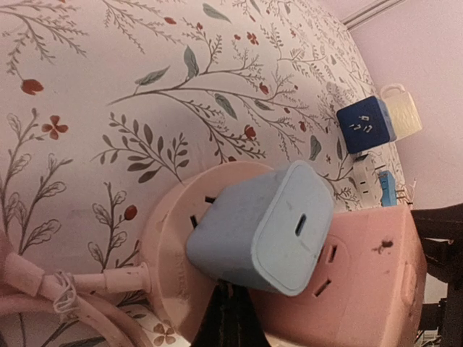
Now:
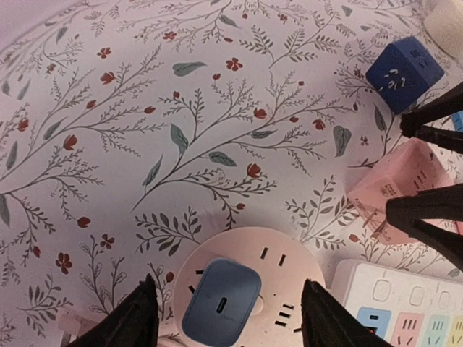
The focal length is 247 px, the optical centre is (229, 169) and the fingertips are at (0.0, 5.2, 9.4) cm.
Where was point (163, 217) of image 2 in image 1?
[147, 131]
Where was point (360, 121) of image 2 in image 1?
[328, 143]
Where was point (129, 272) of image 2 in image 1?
[71, 186]
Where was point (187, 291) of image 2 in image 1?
[187, 223]
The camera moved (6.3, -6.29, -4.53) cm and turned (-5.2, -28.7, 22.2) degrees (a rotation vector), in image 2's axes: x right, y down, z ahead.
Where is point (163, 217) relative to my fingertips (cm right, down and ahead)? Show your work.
Same point in image 1: (147, 131)
Lens distortion: small
With the camera's turn undone = (147, 131) rotated by (5.2, 28.7, -22.2) degrees = (258, 120)
Parallax in y = 120 - 217 = -97 px
Pixels from centre = 120 - 169 = -49 px
Depth = (focal length * move down - pixels from centre * move ahead) / parallax = (247 * (-6.29) - (-49) * (-4.53)) / (-97) = (-1553.63 - 221.97) / (-97) = -1775.6 / (-97) = 18.3 cm
Right of the camera ≈ -5.0 cm
Down from the camera ≈ 3.7 cm
From the fingertips = (right, down, depth) - fingertips = (-5.0, 3.7, 18.3) - (0.0, 5.2, 9.4) = (-5.0, -1.5, 8.9) cm
Would closing now pinch that exact spot? no
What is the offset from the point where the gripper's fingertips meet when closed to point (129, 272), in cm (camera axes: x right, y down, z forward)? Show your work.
Same point in image 1: (71, 186)
Lens distortion: noticeable, but triangulation still works here
With the camera's turn undone = (71, 186) rotated by (5.2, 28.7, -22.2) degrees = (221, 190)
Parallax in x = 221 - 129 = 92 px
Pixels from centre = 221 - 229 = -8 px
Depth = (focal length * move right - pixels from centre * move ahead) / parallax = (247 * 6.3 - (-8) * (-4.53)) / 92 = (1556.1 - 36.24) / 92 = 1519.86 / 92 = 16.5 cm
Right of the camera ≈ -7.5 cm
Down from the camera ≈ 7.8 cm
From the fingertips = (right, down, depth) - fingertips = (-7.5, 7.8, 16.5) - (0.0, 5.2, 9.4) = (-7.5, 2.6, 7.1) cm
Would closing now pinch that exact spot? no
